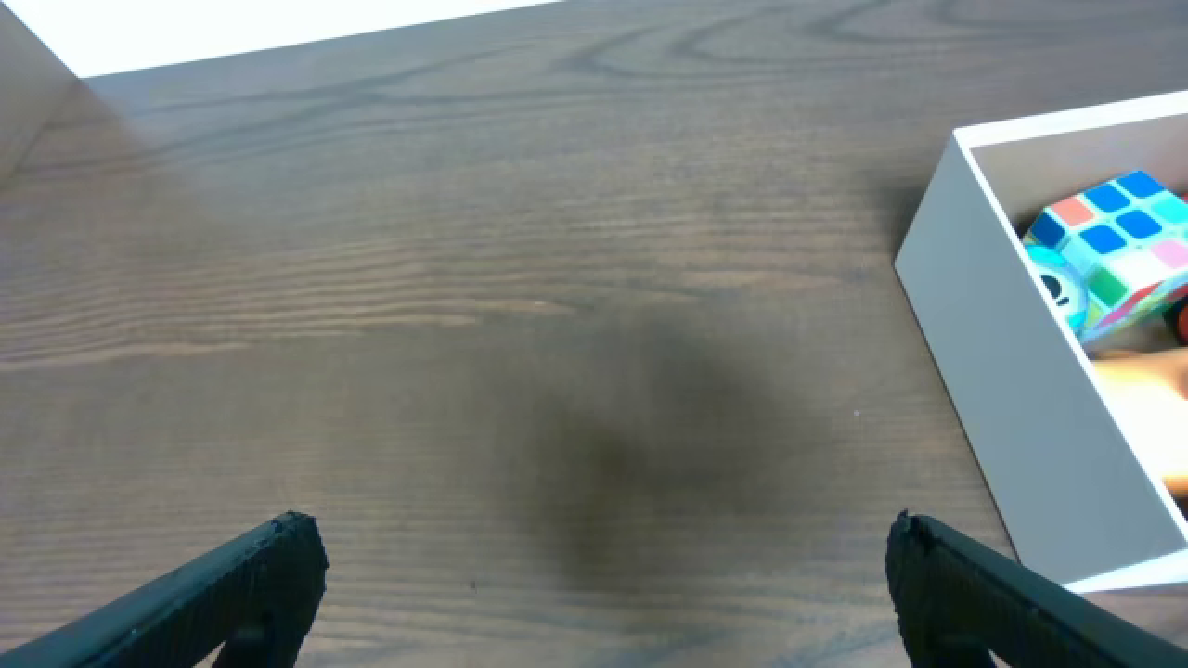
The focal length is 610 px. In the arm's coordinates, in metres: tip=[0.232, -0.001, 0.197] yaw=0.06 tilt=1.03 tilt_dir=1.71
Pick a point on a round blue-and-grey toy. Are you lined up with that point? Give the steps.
Round blue-and-grey toy: pixel (1062, 279)
Spot straight below the gripper: (654, 656)
Error right in the image: about 0.195 m
Error up in the image: about 0.146 m
Image right, in the arm's axes = (cos(yaw), sin(yaw)) = (cos(0.06), sin(0.06)) = (0.998, 0.060)
Image up, in the arm's axes = (-sin(yaw), cos(yaw)) = (-0.060, 0.998)
Move = error right * image right + error up * image up = 0.195 * (0.998, 0.060) + 0.146 * (-0.060, 0.998) = (0.186, 0.157) m
New position = tip + move = (0.232, -0.001) + (0.186, 0.157) = (0.418, 0.156) m
Distance to move = sqrt(0.186^2 + 0.157^2) = 0.243 m
Lined up (within 0.02 m)? 0.243 >= 0.02, so no
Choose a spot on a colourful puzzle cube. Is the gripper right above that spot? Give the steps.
Colourful puzzle cube: pixel (1116, 229)
Spot straight below the gripper: (654, 656)
Error right in the image: about 0.228 m
Error up in the image: about 0.171 m
Image right, in the arm's axes = (cos(yaw), sin(yaw)) = (cos(0.06), sin(0.06)) = (0.998, 0.060)
Image up, in the arm's axes = (-sin(yaw), cos(yaw)) = (-0.060, 0.998)
Move = error right * image right + error up * image up = 0.228 * (0.998, 0.060) + 0.171 * (-0.060, 0.998) = (0.217, 0.184) m
New position = tip + move = (0.232, -0.001) + (0.217, 0.184) = (0.449, 0.183) m
Distance to move = sqrt(0.217^2 + 0.184^2) = 0.285 m
Lined up (within 0.02 m)? 0.285 >= 0.02, so no
